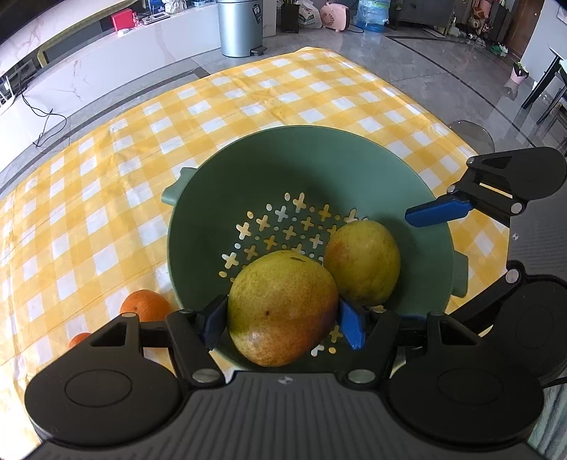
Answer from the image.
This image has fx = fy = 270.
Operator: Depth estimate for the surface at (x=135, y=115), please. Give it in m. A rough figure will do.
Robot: 0.35 m.
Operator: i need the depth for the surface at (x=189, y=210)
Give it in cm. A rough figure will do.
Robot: 18 cm.
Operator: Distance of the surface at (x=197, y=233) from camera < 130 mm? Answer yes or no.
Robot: No.
